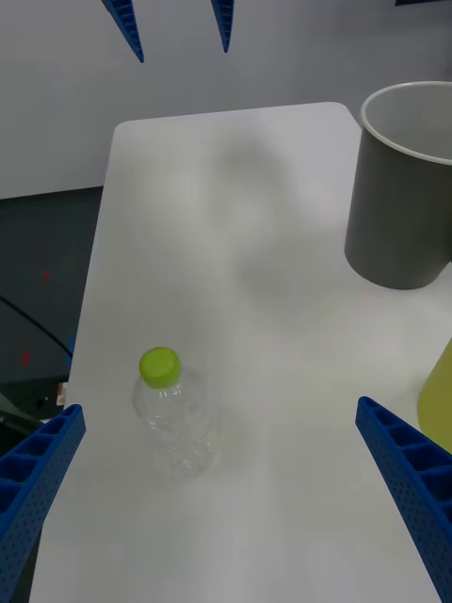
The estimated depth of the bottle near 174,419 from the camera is 30.0 cm.
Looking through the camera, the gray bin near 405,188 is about 43.0 cm away.
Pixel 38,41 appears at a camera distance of 145.9 cm.
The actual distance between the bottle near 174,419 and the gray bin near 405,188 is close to 36.5 cm.
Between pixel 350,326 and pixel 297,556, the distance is 29.9 cm.
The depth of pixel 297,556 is 36.4 cm.
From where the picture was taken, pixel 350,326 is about 53.4 cm away.
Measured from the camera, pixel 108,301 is 57.5 cm away.
